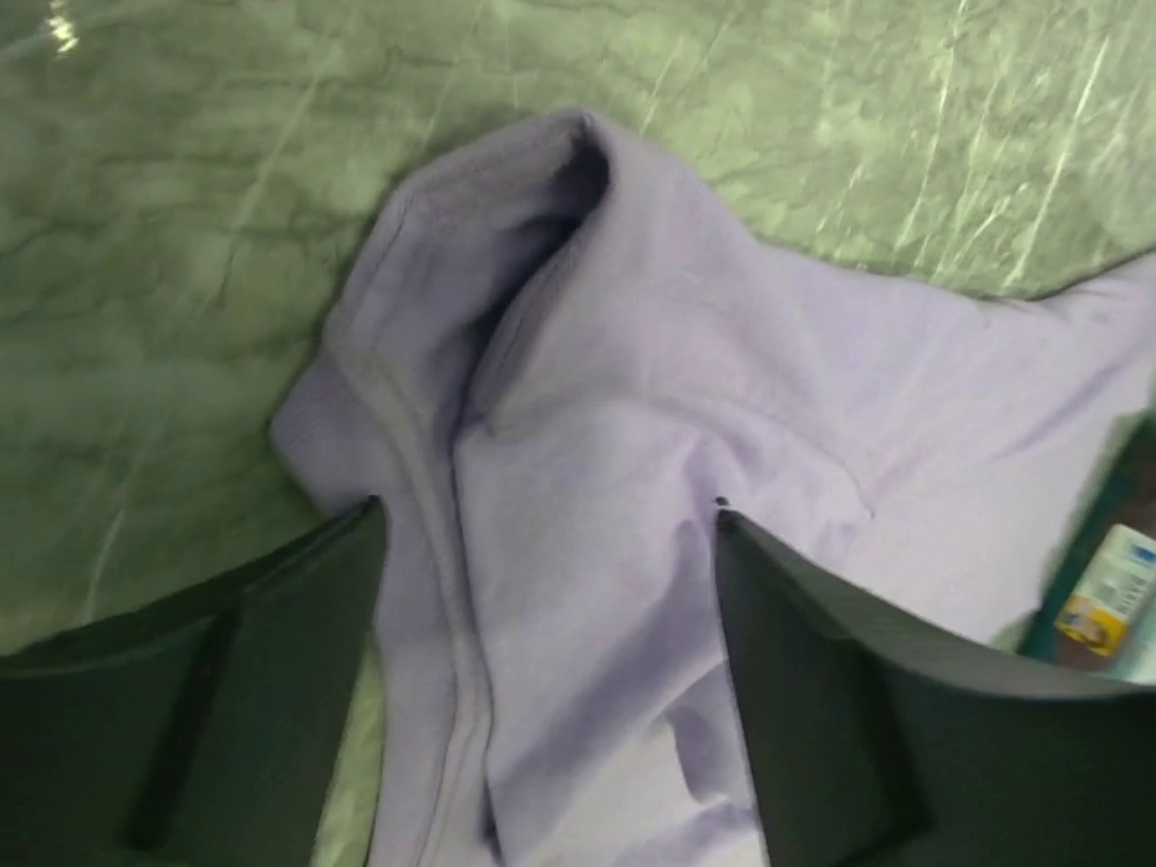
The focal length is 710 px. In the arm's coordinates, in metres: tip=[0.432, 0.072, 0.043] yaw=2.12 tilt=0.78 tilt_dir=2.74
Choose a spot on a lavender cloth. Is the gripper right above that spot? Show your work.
Lavender cloth: pixel (568, 356)
Spot straight below the gripper: (491, 480)
Offset right in the picture ≈ 0.010 m
Offset up in the picture ≈ 0.032 m
Picture right, in the arm's axes = (cos(yaw), sin(yaw)) = (cos(2.12), sin(2.12)) = (-0.522, 0.853)
Picture up, in the arm's axes = (-sin(yaw), cos(yaw)) = (-0.853, -0.522)
Move = offset right × picture right + offset up × picture up = 0.010 × (-0.522, 0.853) + 0.032 × (-0.853, -0.522) = (-0.033, -0.008) m
New position = tip + move = (0.432, 0.072) + (-0.033, -0.008) = (0.399, 0.064) m
Length of the move = √((-0.033)² + (-0.008)²) = 0.034 m
Lined up (within 0.02 m)? 0.034 ≥ 0.02, so no
